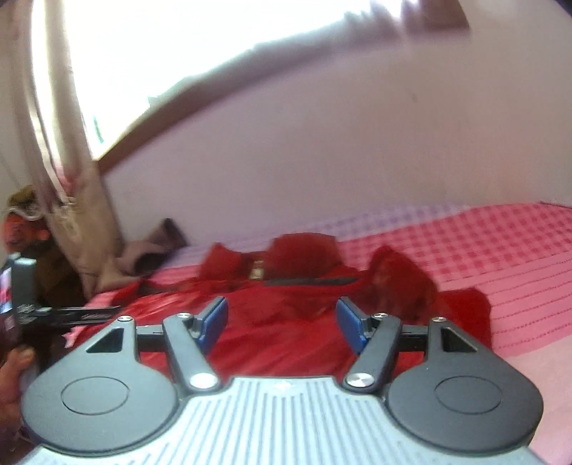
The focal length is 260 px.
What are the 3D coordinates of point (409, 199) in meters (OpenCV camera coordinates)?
(0.225, -0.069, 0.425)

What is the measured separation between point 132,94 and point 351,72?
2.160 ft

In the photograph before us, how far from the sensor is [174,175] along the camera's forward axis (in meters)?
0.63

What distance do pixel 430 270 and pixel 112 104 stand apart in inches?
39.17

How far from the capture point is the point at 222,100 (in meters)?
0.48

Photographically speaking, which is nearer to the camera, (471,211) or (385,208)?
(471,211)

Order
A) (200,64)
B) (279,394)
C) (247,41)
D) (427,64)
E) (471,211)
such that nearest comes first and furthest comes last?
(279,394), (427,64), (471,211), (247,41), (200,64)

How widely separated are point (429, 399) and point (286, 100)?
1.587 feet

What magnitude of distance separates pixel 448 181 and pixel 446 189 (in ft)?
0.04

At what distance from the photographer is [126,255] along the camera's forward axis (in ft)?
2.18

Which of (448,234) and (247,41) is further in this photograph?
(247,41)

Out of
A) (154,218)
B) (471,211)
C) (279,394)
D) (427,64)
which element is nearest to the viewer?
(279,394)

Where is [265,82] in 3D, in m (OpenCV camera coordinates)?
(-0.029, -0.290, 0.431)

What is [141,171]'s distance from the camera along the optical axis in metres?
0.67

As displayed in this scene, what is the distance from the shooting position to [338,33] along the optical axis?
0.34 metres

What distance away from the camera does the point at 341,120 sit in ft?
1.36

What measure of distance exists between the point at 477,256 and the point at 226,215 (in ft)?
1.71

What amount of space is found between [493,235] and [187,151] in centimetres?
63.3

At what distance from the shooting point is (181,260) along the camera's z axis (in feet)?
2.08

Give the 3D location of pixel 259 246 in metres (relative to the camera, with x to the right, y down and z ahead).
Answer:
(-0.043, 0.016, 0.536)

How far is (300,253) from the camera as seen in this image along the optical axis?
1.125 feet

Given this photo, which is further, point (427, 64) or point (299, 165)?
point (299, 165)

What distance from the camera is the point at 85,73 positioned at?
2.076 ft
